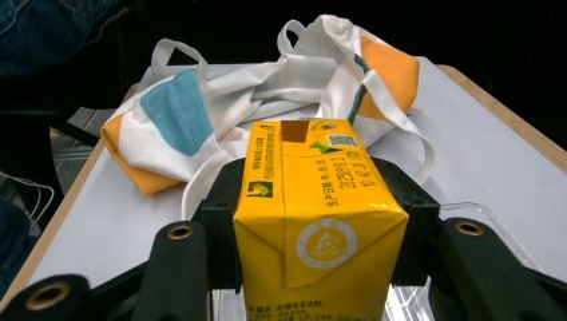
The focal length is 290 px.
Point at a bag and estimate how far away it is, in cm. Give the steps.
Location: (341, 76)
Edge pixels: (117, 110), (415, 97)
Span in pixels = √((415 − 117)² + (110 − 97)²) = 298 px
Real span ≈ 31.2 cm
Depth = focal length × real span ÷ span in pixels = 290 × 31.2 ÷ 298 = 30.4 cm
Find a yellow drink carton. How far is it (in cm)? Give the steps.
Location: (321, 217)
Edge pixels: (234, 220), (407, 220)
Span in pixels = 407 − 234 = 173 px
Real span ≈ 4.0 cm
Depth = focal length × real span ÷ span in pixels = 290 × 4.0 ÷ 173 = 6.7 cm
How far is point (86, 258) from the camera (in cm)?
23.6
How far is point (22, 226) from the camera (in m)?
0.358
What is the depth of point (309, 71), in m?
0.371
